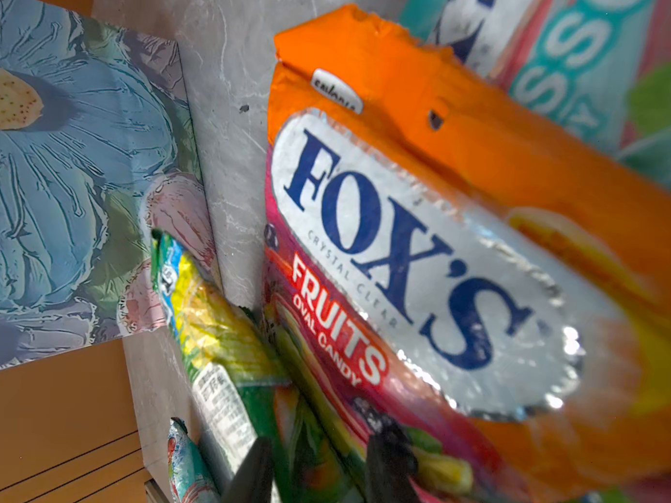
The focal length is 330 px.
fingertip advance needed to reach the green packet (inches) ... 1
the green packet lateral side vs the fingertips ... left
